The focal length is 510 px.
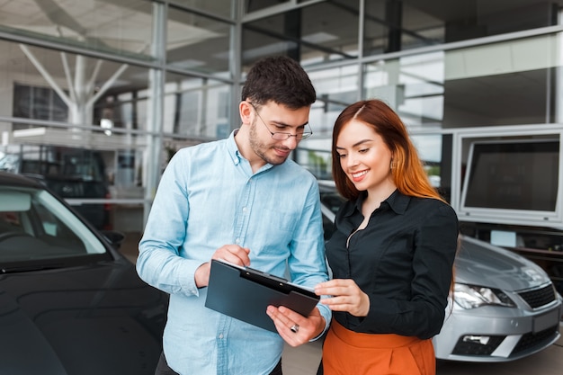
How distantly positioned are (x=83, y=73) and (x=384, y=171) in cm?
713

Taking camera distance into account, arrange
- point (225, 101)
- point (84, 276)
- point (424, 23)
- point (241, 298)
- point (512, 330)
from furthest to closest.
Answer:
1. point (225, 101)
2. point (424, 23)
3. point (512, 330)
4. point (84, 276)
5. point (241, 298)

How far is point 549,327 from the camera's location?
3.83 meters

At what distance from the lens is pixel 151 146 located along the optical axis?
332 inches

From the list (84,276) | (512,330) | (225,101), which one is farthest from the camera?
(225,101)

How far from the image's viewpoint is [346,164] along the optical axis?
5.29ft

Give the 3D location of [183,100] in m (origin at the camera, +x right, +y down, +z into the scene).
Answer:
(-1.67, -1.50, 8.82)

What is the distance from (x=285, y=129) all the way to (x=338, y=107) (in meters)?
6.65

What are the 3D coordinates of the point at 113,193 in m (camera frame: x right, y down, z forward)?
(-2.59, 0.10, 7.95)

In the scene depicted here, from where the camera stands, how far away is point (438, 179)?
672 centimetres

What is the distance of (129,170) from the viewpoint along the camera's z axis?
8195 mm

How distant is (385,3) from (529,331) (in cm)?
540

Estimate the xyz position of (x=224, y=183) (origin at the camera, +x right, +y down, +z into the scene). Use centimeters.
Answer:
(-17, -1, 155)

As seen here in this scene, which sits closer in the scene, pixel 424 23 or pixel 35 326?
pixel 35 326

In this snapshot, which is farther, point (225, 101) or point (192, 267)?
point (225, 101)

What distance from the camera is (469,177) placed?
648 cm

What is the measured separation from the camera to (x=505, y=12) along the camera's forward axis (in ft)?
20.6

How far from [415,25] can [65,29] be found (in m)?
5.03

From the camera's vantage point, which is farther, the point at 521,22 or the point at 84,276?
the point at 521,22

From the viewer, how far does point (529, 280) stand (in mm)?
3846

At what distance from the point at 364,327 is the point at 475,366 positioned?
2.97m

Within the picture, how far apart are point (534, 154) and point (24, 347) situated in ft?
18.7

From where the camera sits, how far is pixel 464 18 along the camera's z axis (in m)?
6.64
